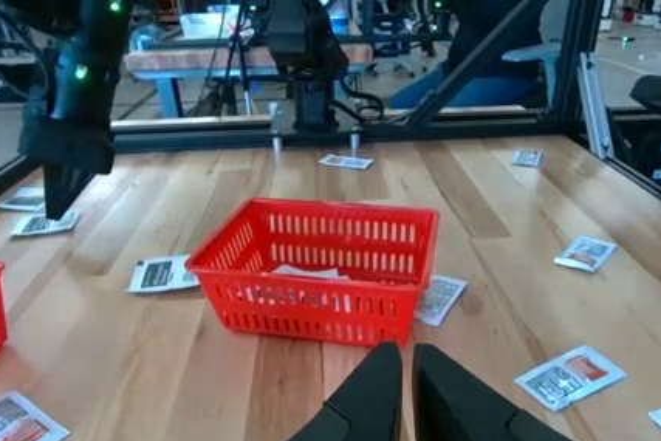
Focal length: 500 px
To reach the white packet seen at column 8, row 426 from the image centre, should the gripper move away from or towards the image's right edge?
Away from
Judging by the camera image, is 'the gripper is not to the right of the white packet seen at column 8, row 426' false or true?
False
